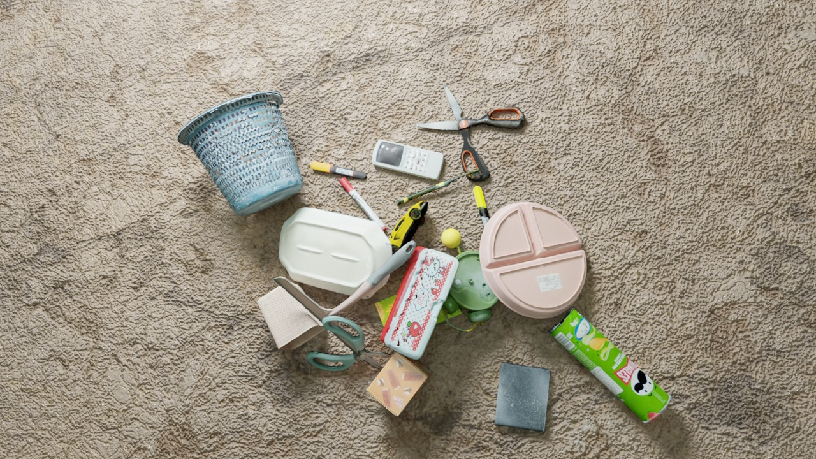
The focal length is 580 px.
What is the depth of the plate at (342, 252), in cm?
117.8
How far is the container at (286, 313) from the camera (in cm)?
118.2
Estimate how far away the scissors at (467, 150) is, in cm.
122.3
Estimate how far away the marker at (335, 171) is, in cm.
125.4
